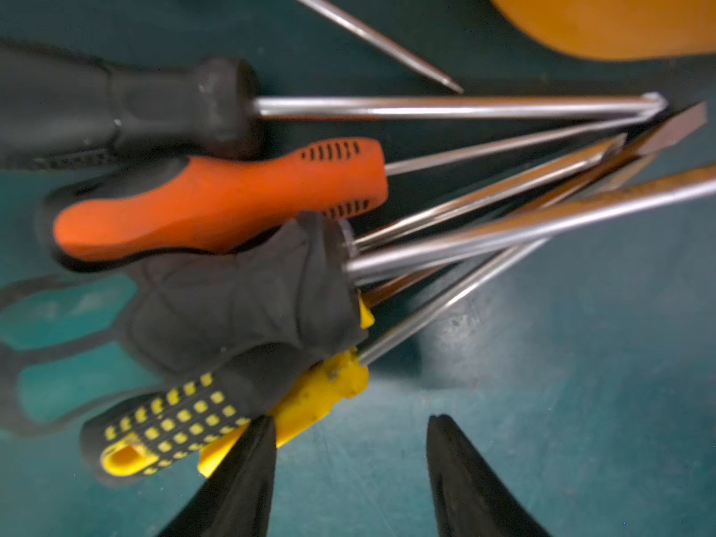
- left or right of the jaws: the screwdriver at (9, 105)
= left
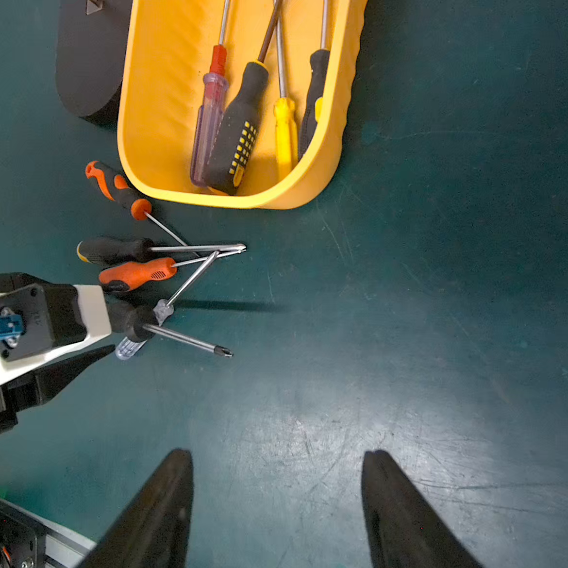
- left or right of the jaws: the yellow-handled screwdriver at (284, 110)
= right
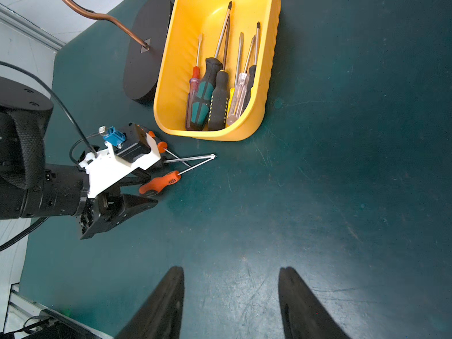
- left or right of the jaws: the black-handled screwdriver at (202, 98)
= left
